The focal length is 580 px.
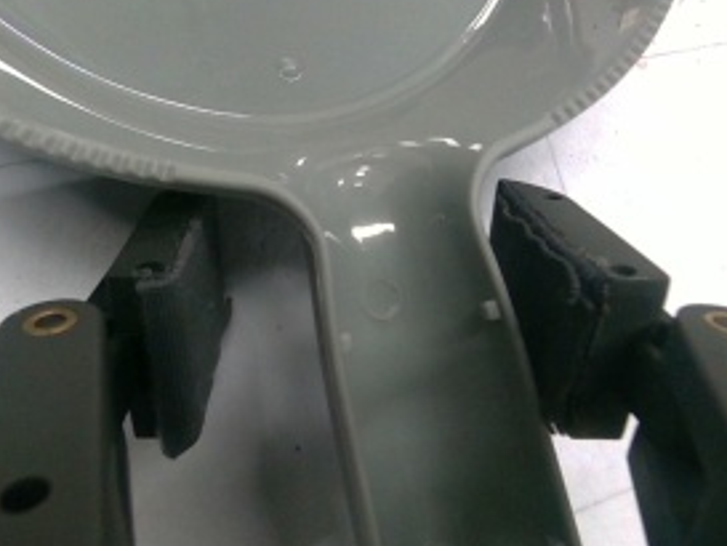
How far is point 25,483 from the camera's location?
0.150ft

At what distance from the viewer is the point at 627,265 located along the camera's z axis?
7.7cm

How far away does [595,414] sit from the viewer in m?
0.08

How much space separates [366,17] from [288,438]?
8.3 cm

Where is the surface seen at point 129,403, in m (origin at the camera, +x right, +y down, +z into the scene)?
(-0.029, 0.016, 0.070)

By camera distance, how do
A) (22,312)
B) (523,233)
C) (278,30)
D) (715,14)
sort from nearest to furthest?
1. (22,312)
2. (523,233)
3. (278,30)
4. (715,14)

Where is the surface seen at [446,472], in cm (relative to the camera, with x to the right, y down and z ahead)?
(1.1, 2.6, 7.6)

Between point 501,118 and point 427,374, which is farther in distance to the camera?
point 501,118

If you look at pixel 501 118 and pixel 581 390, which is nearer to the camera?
pixel 581 390

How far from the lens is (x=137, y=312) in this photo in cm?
6.8

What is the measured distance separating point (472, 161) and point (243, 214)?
0.135 ft

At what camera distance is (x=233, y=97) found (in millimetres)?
106

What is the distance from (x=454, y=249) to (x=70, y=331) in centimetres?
5.4

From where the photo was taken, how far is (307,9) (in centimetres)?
11.3

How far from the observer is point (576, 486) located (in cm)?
11.9

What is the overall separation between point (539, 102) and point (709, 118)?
0.207 feet

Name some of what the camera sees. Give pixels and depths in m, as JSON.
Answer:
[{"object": "dustpan", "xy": [219, 51], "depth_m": 0.107}]

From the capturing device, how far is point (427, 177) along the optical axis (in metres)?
0.09
